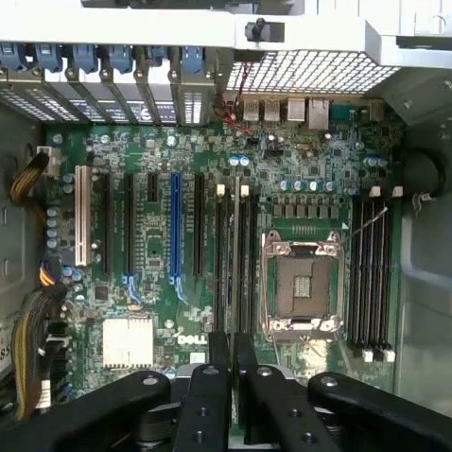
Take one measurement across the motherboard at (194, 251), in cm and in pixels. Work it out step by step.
True size ~ 32.1 cm
Opposite edges: (45, 255), (398, 246)
Size in the image = sqrt((398 - 45)**2 + (255 - 246)**2) = 353 px
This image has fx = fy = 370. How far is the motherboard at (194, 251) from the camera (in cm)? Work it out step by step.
Distance from the camera = focal length * true size / size in the image = 370 * 32.1 / 353 = 33.6 cm
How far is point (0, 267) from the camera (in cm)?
26.8
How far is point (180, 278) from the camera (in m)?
0.329
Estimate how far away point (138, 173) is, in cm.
33.3
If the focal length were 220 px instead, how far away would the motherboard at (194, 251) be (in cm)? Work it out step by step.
Distance from the camera = focal length * true size / size in the image = 220 * 32.1 / 353 = 20.0 cm
